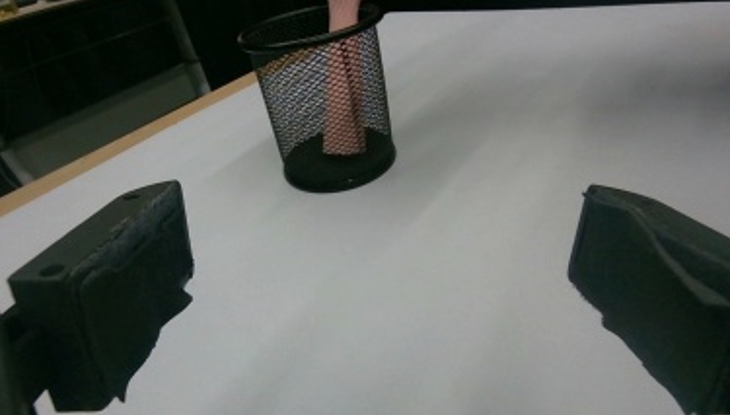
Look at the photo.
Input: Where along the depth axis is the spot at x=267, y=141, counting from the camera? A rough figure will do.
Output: Maybe 37 cm.
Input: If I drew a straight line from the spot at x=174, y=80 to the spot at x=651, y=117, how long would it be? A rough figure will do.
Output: I get 181 cm.
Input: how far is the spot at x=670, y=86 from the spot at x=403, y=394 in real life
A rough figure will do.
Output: Roughly 32 cm.
